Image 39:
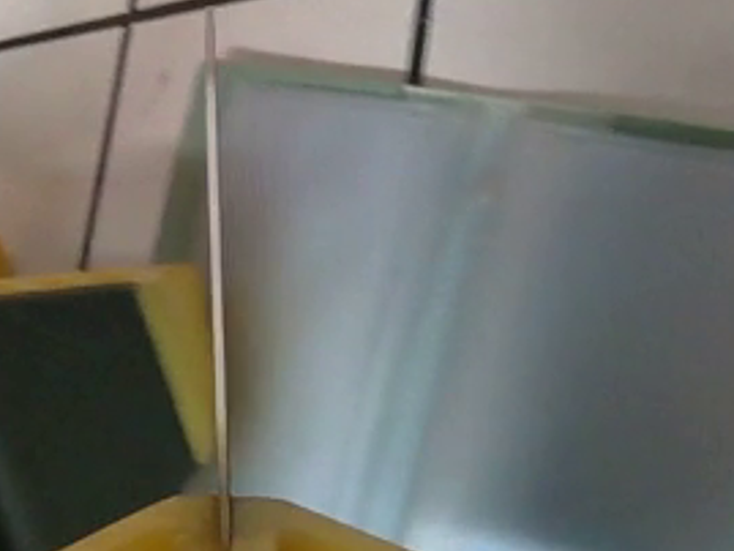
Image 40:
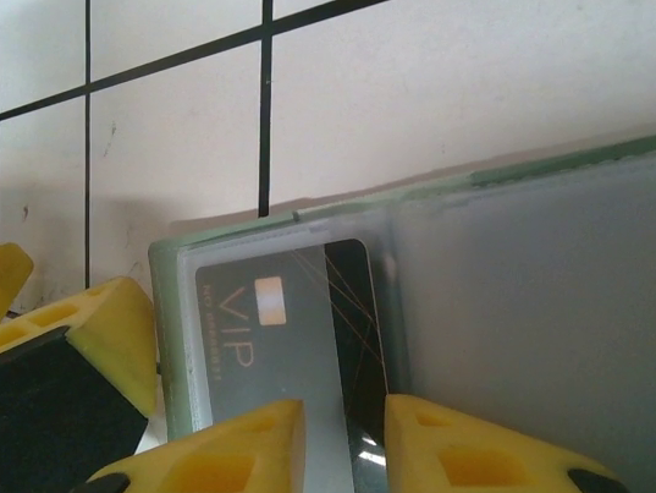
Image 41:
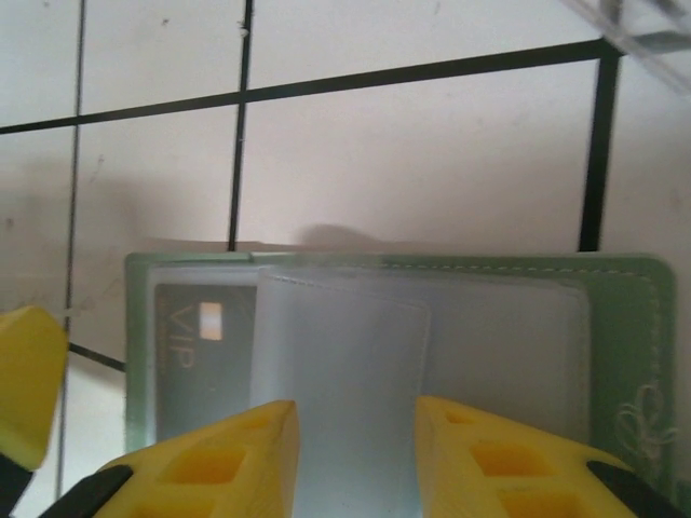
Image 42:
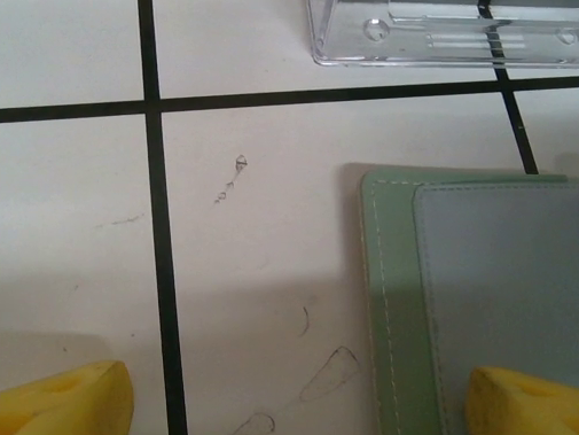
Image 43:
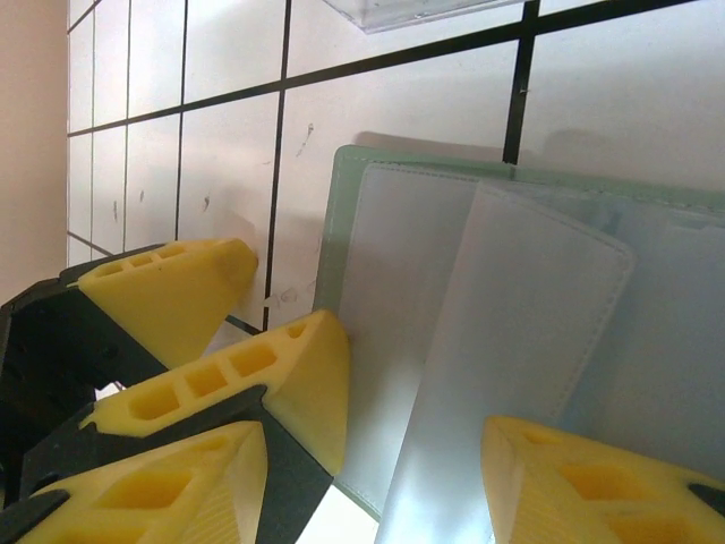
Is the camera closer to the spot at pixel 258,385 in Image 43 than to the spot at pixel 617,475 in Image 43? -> no
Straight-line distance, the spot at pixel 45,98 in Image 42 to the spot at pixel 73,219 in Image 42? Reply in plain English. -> Somewhere around 33 mm.
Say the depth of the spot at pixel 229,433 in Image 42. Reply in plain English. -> 96 mm from the camera.
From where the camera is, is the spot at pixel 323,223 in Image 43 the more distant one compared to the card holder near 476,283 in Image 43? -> yes
